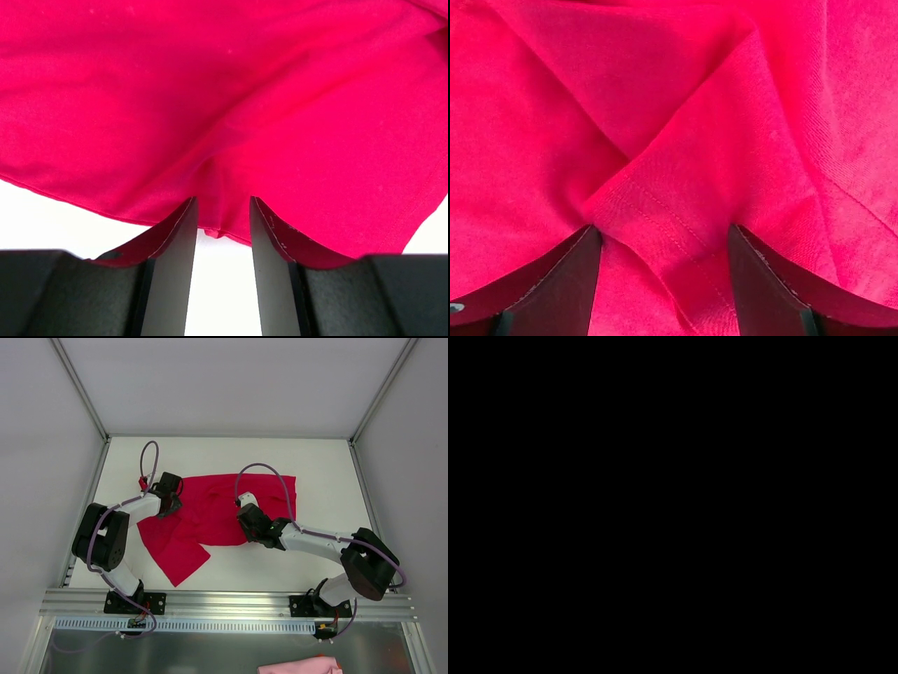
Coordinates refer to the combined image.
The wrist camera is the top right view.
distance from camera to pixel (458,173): 137 millimetres
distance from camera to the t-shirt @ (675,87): 138 millimetres
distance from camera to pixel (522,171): 139 millimetres
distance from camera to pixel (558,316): 92 millimetres
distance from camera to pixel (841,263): 161 millimetres
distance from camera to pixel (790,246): 150 millimetres
